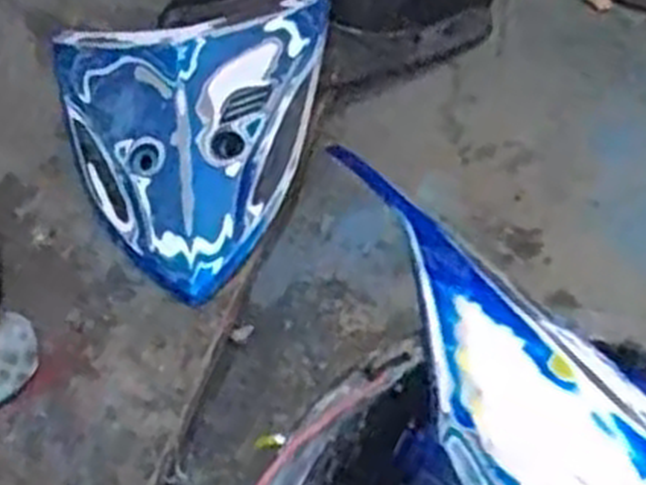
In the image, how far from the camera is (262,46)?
916 millimetres

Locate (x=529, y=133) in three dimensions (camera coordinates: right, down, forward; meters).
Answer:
(0.190, -0.102, 0.948)

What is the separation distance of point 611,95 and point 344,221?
11.59 inches

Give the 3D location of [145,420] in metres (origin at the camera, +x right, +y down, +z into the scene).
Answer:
(-0.135, 0.135, 0.753)

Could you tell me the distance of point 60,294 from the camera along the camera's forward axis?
32.35 inches

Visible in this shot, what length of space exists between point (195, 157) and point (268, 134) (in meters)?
0.07

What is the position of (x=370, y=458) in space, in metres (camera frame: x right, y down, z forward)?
(0.026, 0.119, 0.562)

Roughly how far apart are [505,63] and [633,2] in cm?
15.2

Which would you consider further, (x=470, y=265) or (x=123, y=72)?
(x=123, y=72)

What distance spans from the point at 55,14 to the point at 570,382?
726mm

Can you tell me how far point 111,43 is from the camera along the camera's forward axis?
935 millimetres

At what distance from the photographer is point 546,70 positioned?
98.5cm

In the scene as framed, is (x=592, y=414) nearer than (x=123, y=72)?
Yes

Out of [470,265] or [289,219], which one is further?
[289,219]

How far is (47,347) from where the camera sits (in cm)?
78.7

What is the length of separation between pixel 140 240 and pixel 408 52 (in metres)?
0.34

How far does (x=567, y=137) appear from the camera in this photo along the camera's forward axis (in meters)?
0.95

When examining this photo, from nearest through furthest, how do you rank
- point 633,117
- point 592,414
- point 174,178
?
point 592,414 < point 174,178 < point 633,117

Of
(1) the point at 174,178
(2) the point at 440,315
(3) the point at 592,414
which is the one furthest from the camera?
(1) the point at 174,178

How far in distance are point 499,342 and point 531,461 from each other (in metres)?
0.07

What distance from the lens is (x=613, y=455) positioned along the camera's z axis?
463 millimetres

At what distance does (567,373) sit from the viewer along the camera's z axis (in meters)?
0.49

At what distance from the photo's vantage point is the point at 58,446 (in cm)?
73.9
